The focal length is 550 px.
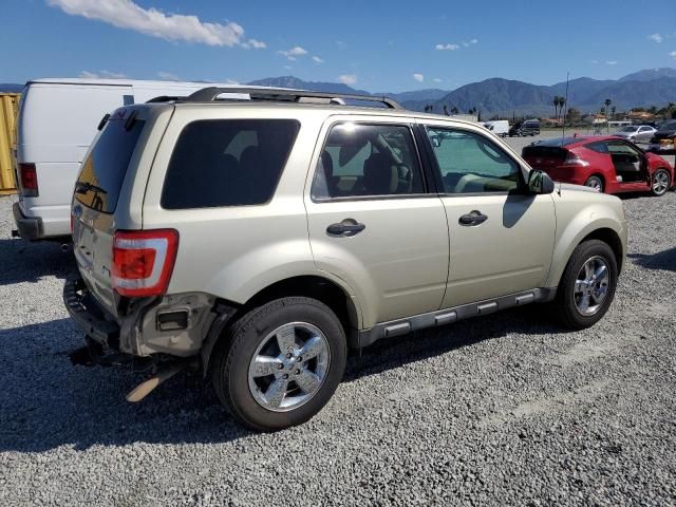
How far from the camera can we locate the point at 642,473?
2.84 meters

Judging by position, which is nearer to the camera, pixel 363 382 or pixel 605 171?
pixel 363 382

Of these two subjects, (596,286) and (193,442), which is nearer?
(193,442)

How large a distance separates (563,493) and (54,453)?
2.73 m

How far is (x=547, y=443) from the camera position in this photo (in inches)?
123

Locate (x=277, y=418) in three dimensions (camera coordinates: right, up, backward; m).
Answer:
(-0.36, -0.97, -3.22)

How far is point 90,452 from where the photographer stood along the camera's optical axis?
3.09 meters

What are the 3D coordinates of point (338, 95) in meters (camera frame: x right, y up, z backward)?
(0.00, 1.07, -3.71)

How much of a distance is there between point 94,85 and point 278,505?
5634 mm

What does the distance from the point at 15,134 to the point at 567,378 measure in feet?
20.6

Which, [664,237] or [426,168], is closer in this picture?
[426,168]

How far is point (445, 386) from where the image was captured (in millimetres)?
3838

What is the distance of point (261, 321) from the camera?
304cm

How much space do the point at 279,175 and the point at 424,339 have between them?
87.2 inches

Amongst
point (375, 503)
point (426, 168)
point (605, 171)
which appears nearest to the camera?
point (375, 503)

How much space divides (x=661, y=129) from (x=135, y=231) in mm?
41941

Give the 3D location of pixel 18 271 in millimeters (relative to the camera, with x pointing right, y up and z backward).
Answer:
(-4058, -235, -6980)

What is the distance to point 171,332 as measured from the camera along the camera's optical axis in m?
2.90

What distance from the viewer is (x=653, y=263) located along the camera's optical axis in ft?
23.0

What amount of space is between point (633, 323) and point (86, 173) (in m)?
4.67

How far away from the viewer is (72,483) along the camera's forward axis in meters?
2.82

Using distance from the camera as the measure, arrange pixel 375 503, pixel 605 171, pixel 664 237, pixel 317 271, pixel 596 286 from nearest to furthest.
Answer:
pixel 375 503 → pixel 317 271 → pixel 596 286 → pixel 664 237 → pixel 605 171

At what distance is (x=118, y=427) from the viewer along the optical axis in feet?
11.0
